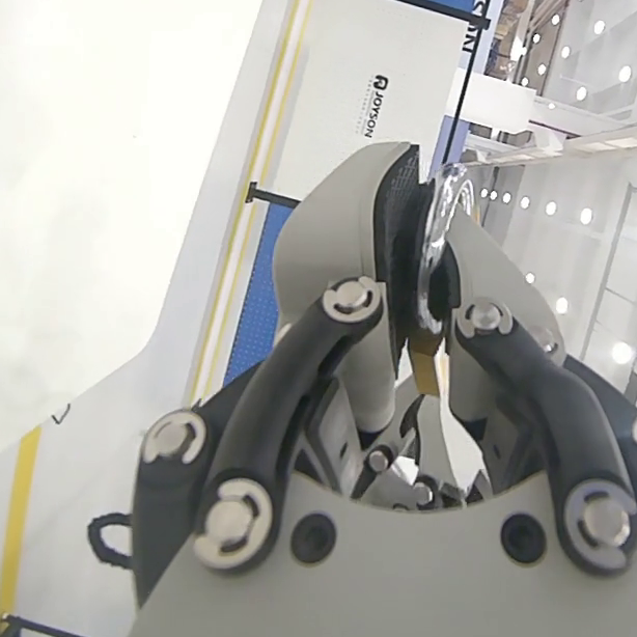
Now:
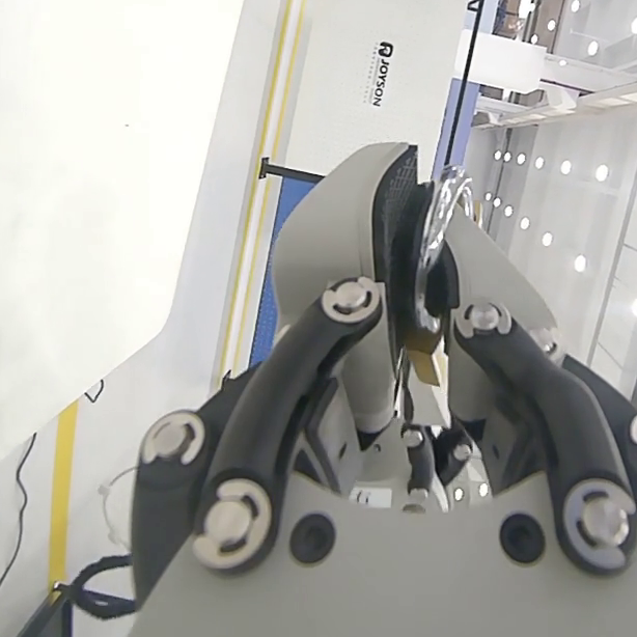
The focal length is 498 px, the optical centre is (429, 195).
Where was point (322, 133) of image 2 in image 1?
[312, 161]
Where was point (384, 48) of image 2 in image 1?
[379, 81]
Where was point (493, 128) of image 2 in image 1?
[480, 166]
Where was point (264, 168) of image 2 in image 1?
[251, 192]
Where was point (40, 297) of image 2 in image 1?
[29, 304]
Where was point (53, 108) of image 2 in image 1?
[63, 113]
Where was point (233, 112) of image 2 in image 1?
[225, 135]
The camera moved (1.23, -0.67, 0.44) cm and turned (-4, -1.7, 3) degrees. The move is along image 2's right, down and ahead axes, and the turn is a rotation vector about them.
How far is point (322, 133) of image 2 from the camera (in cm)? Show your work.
In image 1: (312, 161)
Lens distortion: small
With the camera's turn undone = (312, 161) rotated by (4, 1.7, -3) degrees = (324, 132)
Shift in x = 324 - 322 = 2 px, too small to triangulate
Depth by eye ≈ 324.3 cm
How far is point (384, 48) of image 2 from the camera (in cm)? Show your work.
In image 1: (379, 81)
Lens distortion: small
With the camera's turn undone = (379, 81) rotated by (4, 1.7, -3) degrees = (386, 47)
Shift in x = 386 - 384 = 2 px, too small to triangulate
Depth by eye ≈ 310.6 cm
